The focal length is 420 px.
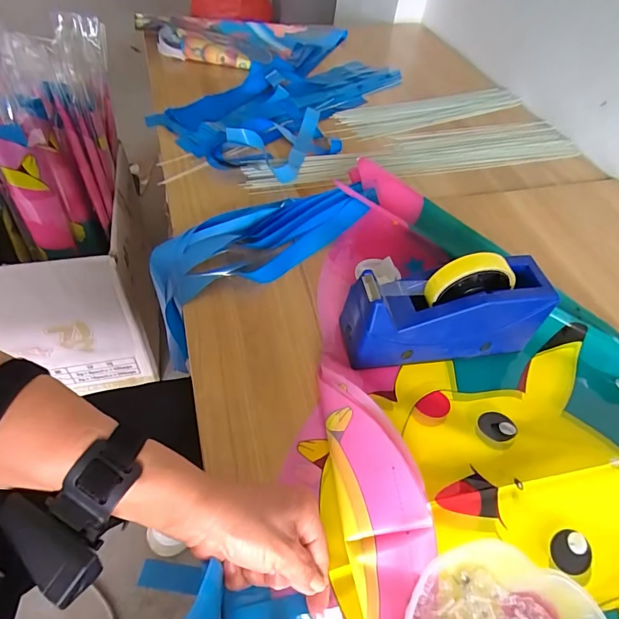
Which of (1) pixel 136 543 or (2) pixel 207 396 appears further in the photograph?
(1) pixel 136 543

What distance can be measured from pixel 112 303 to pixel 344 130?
52.9 cm

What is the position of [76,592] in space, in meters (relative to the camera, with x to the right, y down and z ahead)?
(-0.140, 0.170, 0.252)

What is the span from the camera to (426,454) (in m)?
0.39

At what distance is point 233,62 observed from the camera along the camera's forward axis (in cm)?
93.7

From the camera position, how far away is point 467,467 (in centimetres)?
38.0

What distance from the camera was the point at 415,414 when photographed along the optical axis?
0.41m

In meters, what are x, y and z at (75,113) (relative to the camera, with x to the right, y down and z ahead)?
(-0.376, -0.313, 0.670)

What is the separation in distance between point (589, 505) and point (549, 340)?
7.49 inches

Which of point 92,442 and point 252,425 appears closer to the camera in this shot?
point 92,442

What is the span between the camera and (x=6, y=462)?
0.830 feet

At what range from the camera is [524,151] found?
2.605 feet

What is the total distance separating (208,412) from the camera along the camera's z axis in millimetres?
402

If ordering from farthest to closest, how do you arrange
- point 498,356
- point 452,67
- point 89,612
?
point 452,67 → point 89,612 → point 498,356

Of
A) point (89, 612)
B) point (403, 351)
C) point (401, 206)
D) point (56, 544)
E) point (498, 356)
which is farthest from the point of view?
point (89, 612)

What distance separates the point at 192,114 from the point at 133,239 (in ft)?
0.83

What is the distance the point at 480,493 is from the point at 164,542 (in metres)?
0.62

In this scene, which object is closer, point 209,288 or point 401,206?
point 209,288

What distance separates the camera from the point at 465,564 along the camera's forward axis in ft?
1.09

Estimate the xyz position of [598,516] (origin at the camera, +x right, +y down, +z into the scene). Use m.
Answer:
(0.253, 0.180, 0.365)

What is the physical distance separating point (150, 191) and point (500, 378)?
0.90m

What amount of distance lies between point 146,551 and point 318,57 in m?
1.14

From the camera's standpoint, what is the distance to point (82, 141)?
0.70 m
